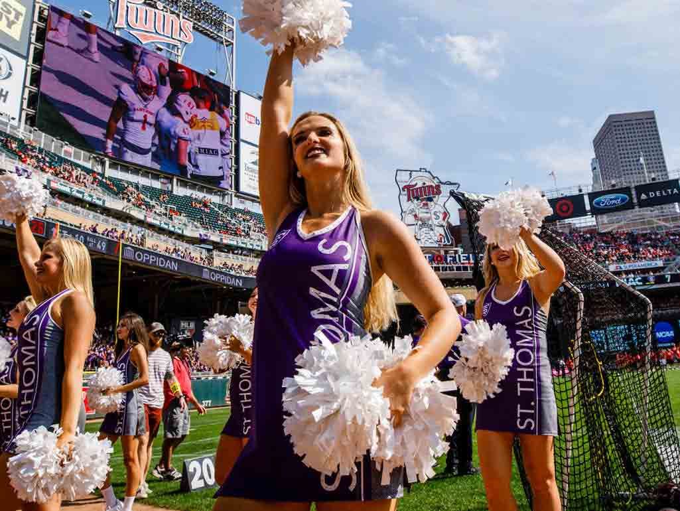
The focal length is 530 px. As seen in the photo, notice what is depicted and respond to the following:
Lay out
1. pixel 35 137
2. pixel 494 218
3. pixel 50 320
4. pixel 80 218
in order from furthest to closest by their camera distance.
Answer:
pixel 35 137 > pixel 80 218 > pixel 494 218 > pixel 50 320

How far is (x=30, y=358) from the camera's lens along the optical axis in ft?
8.34

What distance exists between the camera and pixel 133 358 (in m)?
5.46

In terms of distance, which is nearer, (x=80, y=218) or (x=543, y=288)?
(x=543, y=288)

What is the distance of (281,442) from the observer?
1.34 metres

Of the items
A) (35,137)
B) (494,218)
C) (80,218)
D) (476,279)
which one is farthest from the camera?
(35,137)

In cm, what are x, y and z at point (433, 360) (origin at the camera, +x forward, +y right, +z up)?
(129, 23, -26)

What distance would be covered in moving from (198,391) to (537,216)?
16193 millimetres

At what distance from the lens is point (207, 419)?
1368cm

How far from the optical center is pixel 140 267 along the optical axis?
24750mm

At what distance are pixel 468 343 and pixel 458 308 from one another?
9.83 feet

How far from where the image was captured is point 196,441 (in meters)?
9.72

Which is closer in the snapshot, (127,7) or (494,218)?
(494,218)

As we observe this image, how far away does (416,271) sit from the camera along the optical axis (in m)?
1.48

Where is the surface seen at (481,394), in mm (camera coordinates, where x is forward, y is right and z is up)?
(2883, 776, -760)

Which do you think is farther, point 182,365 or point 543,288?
point 182,365

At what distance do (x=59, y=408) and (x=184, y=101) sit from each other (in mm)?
41617

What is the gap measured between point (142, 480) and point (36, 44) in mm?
35924

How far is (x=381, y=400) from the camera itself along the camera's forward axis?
1.10 meters

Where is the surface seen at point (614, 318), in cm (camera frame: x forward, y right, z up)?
(507, 264, -61)

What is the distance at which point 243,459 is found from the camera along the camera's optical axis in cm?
139

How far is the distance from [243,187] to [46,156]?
1775 centimetres

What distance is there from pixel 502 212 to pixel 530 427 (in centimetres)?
124
